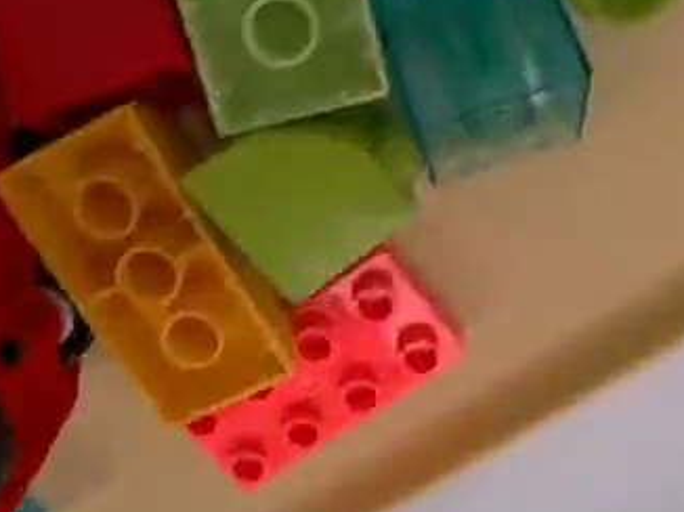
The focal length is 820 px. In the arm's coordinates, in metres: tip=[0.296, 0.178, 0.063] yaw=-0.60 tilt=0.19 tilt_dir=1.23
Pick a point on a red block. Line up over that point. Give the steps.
Red block: pixel (372, 338)
Where the gripper would land: (328, 278)
Offset right in the picture ≈ 0.009 m
Offset up in the picture ≈ -0.024 m
Picture right, in the arm's axes = (cos(yaw), sin(yaw)) = (cos(-0.60), sin(-0.60)) = (0.825, -0.565)
Picture up, in the arm's axes = (-sin(yaw), cos(yaw)) = (0.565, 0.825)
Move = offset right * picture right + offset up * picture up = 0.009 * (0.825, -0.565) + (-0.024) * (0.565, 0.825) = (-0.006, -0.025) m
Target = tip + move = (0.296, 0.178) + (-0.006, -0.025) = (0.290, 0.153) m
Length of the move = sqrt((-0.006)^2 + (-0.025)^2) = 0.026 m
Lined up before the move (within 0.02 m)? 0.026 >= 0.02, so no
